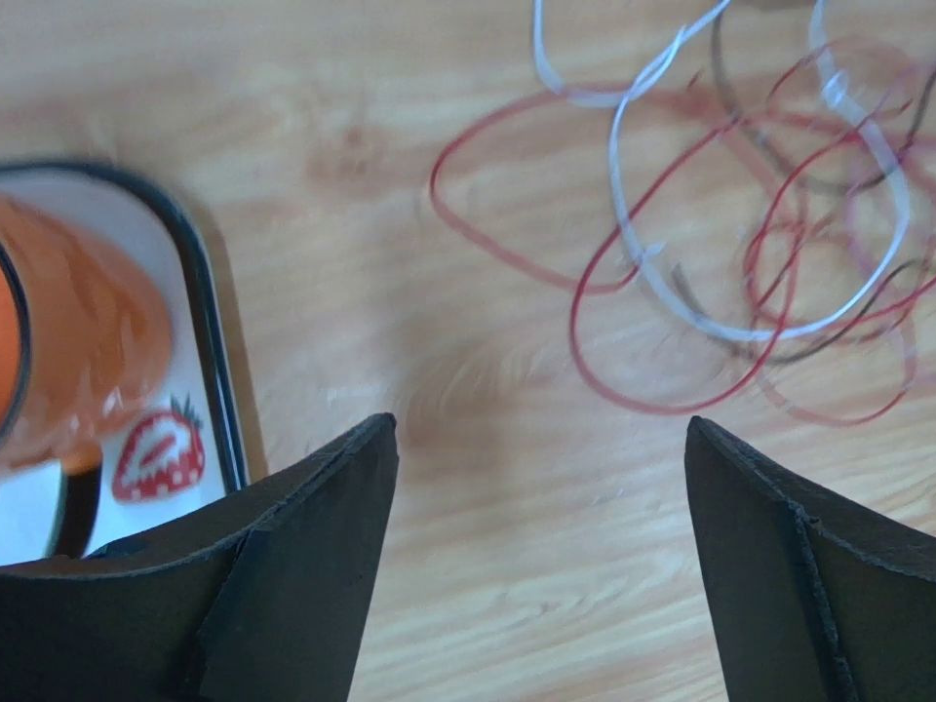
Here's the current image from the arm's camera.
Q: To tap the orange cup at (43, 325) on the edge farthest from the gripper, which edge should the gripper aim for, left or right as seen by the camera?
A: left
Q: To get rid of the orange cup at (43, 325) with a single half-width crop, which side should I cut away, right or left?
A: left
